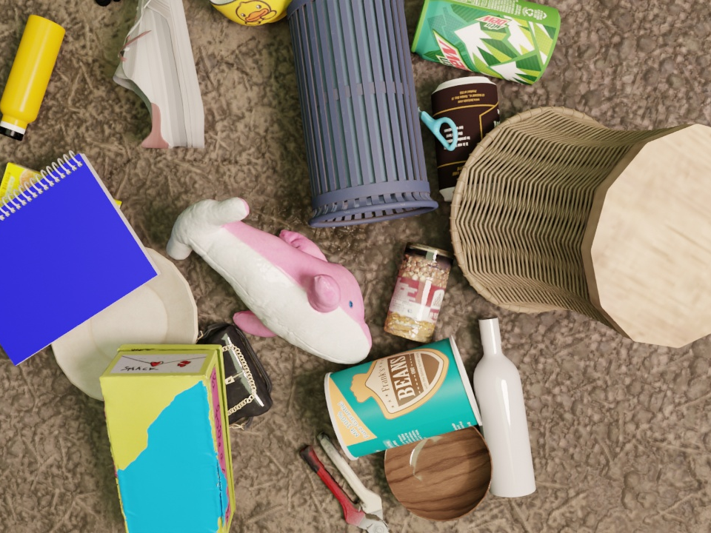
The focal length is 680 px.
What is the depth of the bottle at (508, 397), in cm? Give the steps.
Opposite edges: (487, 318), (516, 497)
Physical span: about 20.5 cm
Span in the image = sqrt((516 - 487)^2 + (497 - 318)^2) = 181 px
Distance = focal length * physical span / span in the image = 680 * 20.5 / 181 = 77.0 cm
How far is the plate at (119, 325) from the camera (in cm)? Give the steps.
Opposite edges: (185, 279), (77, 387)
Physical span: about 18.2 cm
Span in the image = sqrt((185 - 77)^2 + (387 - 279)^2) = 153 px
Distance = focal length * physical span / span in the image = 680 * 18.2 / 153 = 80.9 cm
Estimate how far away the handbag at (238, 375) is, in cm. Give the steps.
Opposite edges: (211, 324), (250, 423)
Physical span: about 12.5 cm
Span in the image = sqrt((250 - 211)^2 + (423 - 324)^2) = 106 px
Distance = focal length * physical span / span in the image = 680 * 12.5 / 106 = 80.2 cm
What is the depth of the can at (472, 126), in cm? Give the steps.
Opposite edges: (436, 87), (451, 199)
Physical span: about 12.6 cm
Span in the image = sqrt((451 - 436)^2 + (199 - 87)^2) = 113 px
Distance = focal length * physical span / span in the image = 680 * 12.6 / 113 = 75.8 cm
